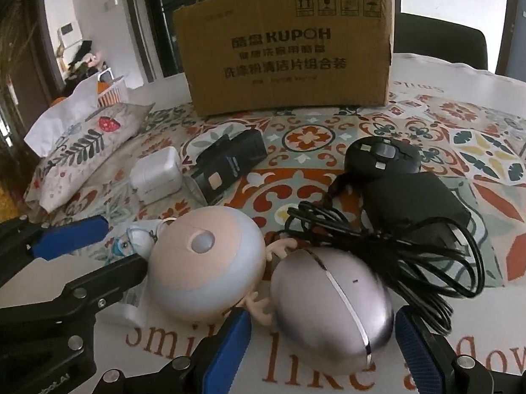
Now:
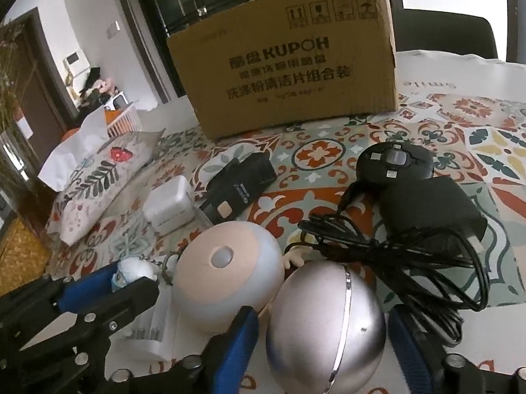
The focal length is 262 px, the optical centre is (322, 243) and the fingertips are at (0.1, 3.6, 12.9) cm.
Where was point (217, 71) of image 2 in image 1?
[217, 49]
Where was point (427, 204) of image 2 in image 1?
[415, 197]
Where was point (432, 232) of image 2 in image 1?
[421, 224]
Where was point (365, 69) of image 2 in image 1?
[362, 64]
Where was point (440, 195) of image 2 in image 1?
[427, 190]
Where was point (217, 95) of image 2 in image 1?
[213, 73]
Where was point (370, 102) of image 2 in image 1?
[361, 95]
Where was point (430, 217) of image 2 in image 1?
[418, 209]
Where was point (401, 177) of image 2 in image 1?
[389, 169]
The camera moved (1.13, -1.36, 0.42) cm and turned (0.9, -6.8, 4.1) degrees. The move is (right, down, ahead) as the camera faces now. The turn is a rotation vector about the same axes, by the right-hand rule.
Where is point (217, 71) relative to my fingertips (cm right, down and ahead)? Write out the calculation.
Match in image 1: (217, 49)
Lens distortion: too large to triangulate
Depth ≈ 21.6 cm
Right of the camera ≈ -11.1 cm
Down from the camera ≈ -18.2 cm
From the fingertips = (right, down, depth) − fingertips = (-11.1, -18.2, 21.6) − (0.1, 3.6, 12.9) = (-11.2, -21.8, 8.7) cm
Between the fingers? no
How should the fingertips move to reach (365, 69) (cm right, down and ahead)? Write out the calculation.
Match in image 1: (362, 64)
Lens distortion: too large to triangulate
Depth ≈ 21.4 cm
Right of the camera ≈ 4.3 cm
Down from the camera ≈ -17.1 cm
From the fingertips = (right, down, depth) − fingertips = (4.3, -17.1, 21.4) − (0.1, 3.6, 12.9) = (4.2, -20.7, 8.5) cm
Between the fingers? no
